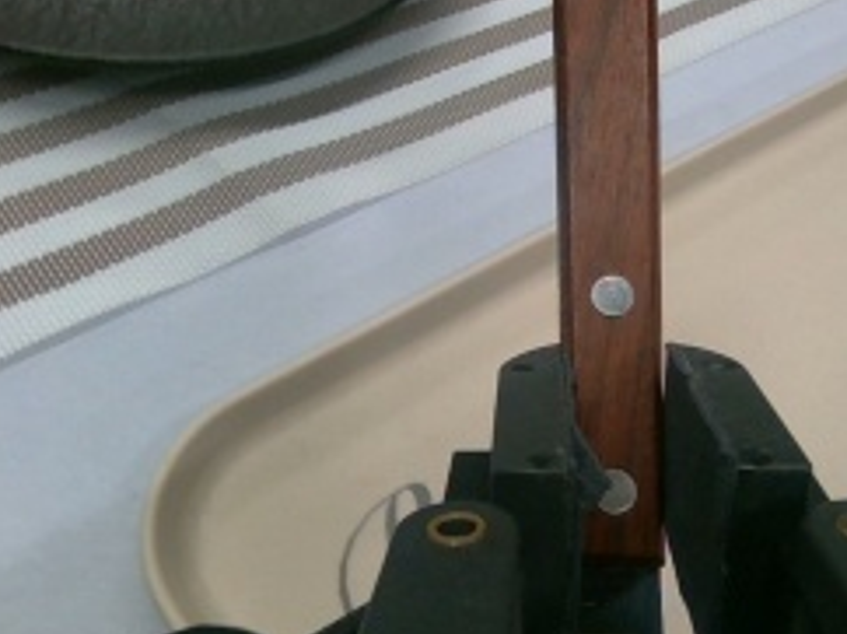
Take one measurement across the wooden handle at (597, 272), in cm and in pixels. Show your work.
Actual size ≈ 1.2 cm
Endpoints: (562, 273), (656, 272)
Apparent size = √((656 - 562)² + (273 - 272)²) = 94 px
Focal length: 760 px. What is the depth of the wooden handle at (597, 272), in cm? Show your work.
Depth = focal length × actual size / apparent size = 760 × 1.2 / 94 = 9.7 cm
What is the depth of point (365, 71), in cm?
24.6
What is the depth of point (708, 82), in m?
0.279
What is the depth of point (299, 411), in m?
0.180
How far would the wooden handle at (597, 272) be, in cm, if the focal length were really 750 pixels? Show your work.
Depth = focal length × actual size / apparent size = 750 × 1.2 / 94 = 9.6 cm
